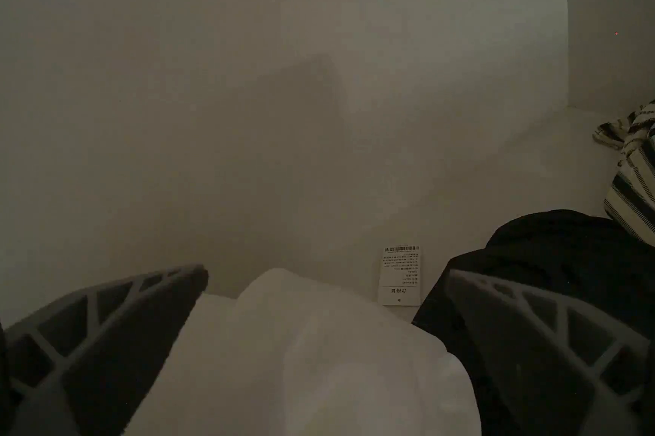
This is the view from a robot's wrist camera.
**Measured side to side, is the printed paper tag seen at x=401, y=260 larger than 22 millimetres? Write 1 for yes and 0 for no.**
1

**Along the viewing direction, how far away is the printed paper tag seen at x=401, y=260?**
47.8 centimetres

